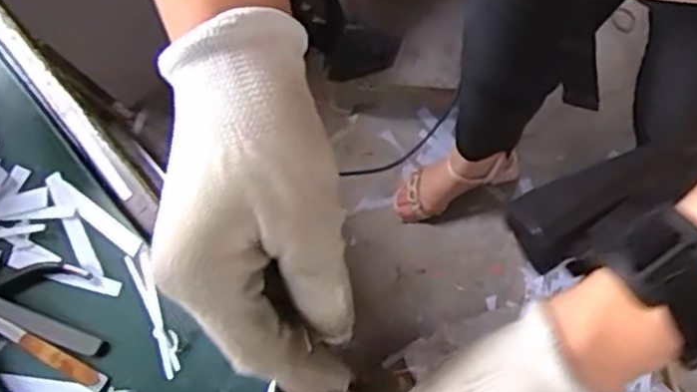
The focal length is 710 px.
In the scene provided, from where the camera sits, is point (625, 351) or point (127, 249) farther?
point (127, 249)

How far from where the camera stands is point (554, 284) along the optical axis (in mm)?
1186

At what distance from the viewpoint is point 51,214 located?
49.4cm

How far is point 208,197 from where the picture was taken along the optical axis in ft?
0.771

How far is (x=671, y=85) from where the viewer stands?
0.620 meters

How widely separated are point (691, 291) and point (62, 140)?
1.402 ft

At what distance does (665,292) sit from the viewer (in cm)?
23.0

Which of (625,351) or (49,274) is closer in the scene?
(625,351)

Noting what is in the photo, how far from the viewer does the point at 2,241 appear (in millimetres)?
500

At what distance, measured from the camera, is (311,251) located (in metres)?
0.241

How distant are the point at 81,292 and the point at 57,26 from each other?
950 millimetres

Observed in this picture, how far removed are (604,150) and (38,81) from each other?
965 mm

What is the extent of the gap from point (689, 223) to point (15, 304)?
0.406m

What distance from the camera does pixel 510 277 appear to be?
46.93 inches

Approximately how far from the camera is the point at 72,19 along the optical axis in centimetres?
133.0

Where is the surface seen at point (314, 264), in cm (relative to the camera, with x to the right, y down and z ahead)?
(-1.0, 2.4, 24.4)

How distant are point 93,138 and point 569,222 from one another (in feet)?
1.171

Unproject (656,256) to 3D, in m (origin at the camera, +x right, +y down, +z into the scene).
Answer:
(0.108, 0.021, 0.233)

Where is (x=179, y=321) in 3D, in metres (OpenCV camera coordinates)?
(-0.098, 0.077, 0.446)

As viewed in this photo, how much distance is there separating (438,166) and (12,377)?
2.787 feet
